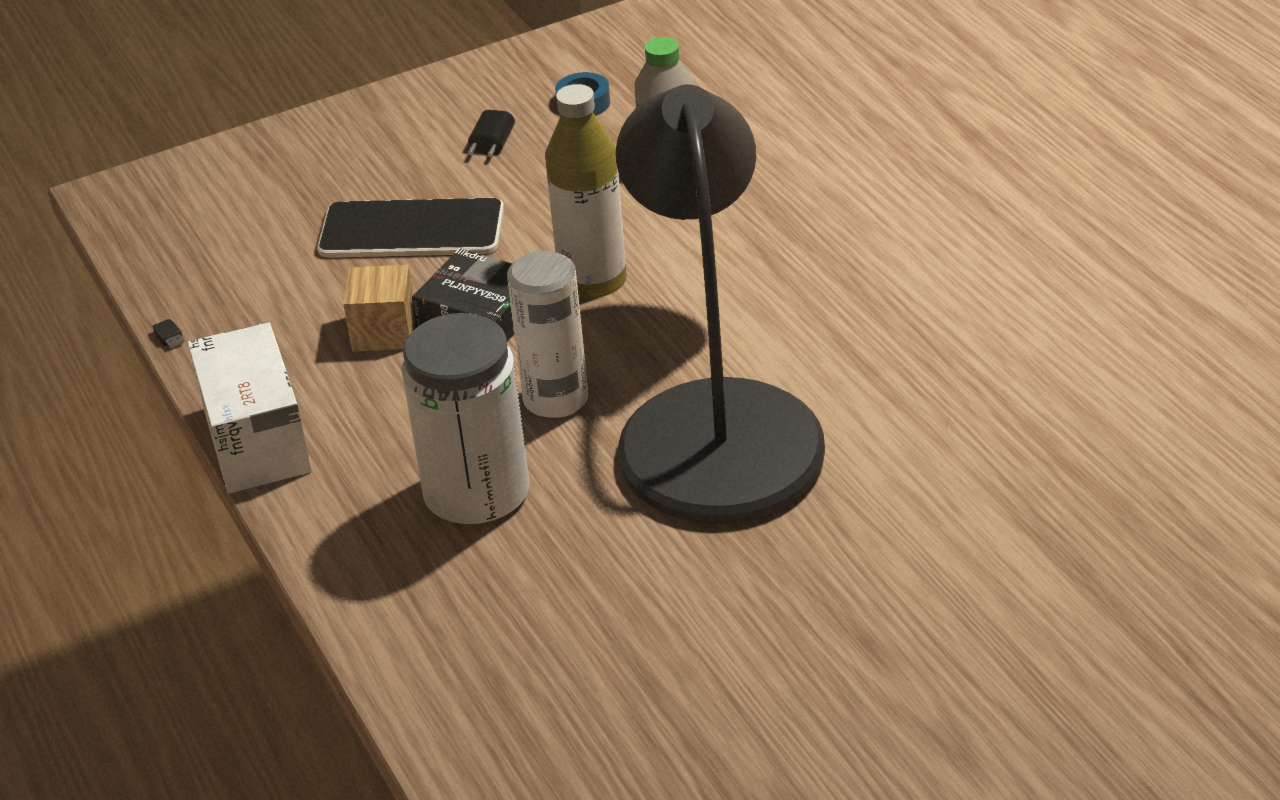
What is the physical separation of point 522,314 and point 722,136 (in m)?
0.21

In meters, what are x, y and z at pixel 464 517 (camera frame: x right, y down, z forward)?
(-0.133, 0.089, 1.688)

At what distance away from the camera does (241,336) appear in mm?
1780

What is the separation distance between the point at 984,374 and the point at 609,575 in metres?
0.37

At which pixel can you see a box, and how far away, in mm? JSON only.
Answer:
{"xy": [249, 407], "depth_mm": 1712}

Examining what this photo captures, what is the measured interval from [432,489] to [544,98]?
0.59 m

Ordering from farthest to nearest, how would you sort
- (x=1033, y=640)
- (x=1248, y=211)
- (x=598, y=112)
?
(x=598, y=112) > (x=1248, y=211) > (x=1033, y=640)

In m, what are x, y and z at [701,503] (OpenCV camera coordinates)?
(0.046, 0.078, 1.676)

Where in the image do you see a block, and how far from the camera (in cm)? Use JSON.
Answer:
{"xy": [379, 307], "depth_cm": 184.0}

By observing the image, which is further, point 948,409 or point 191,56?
point 191,56

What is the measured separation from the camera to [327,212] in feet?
6.61

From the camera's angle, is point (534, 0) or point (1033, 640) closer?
point (1033, 640)

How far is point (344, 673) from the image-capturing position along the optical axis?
62.63 inches

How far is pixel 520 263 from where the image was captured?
1.73 meters

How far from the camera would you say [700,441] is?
68.08 inches

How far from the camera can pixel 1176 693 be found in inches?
60.13

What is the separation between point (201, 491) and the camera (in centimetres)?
306.6

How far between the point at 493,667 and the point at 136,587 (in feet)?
4.78

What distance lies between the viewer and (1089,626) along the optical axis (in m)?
1.58
